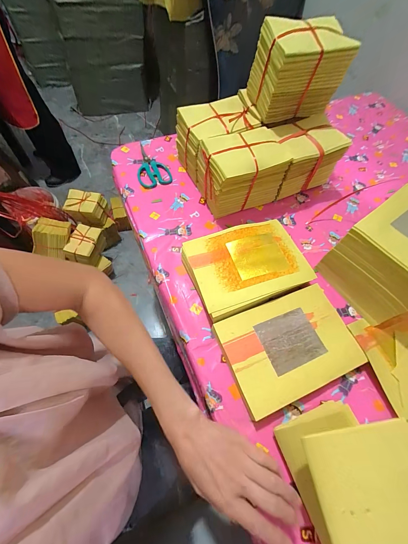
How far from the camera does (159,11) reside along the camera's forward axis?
43.67 inches

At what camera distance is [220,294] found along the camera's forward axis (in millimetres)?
438

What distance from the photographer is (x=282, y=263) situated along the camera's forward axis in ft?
1.580

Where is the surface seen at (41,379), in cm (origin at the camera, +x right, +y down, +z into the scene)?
(-14.1, 9.3, 21.1)

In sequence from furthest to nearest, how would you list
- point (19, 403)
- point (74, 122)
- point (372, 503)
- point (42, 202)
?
point (74, 122)
point (42, 202)
point (372, 503)
point (19, 403)

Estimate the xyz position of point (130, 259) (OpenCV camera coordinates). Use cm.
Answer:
(-40.4, -6.9, 134.1)

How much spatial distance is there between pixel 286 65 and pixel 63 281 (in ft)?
1.741

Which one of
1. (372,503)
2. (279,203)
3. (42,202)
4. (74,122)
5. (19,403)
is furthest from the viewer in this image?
(74,122)

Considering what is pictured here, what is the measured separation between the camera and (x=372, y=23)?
84.3 centimetres

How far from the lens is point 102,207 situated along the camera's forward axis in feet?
3.976

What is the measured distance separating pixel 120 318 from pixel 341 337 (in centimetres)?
37.6

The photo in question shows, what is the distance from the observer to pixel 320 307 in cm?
46.2

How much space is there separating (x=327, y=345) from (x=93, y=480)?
1.245ft

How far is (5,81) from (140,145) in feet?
3.612

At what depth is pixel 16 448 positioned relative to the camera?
0.183 metres

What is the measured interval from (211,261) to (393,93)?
1176 millimetres

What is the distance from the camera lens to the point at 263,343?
0.424 metres

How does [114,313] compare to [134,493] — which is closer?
[114,313]

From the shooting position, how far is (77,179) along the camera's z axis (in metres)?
1.631

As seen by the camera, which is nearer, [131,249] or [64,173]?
[131,249]

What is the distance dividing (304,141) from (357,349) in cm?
43.3

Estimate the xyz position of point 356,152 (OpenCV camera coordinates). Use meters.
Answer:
(0.450, -0.353, 0.717)

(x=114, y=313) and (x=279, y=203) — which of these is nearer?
(x=114, y=313)
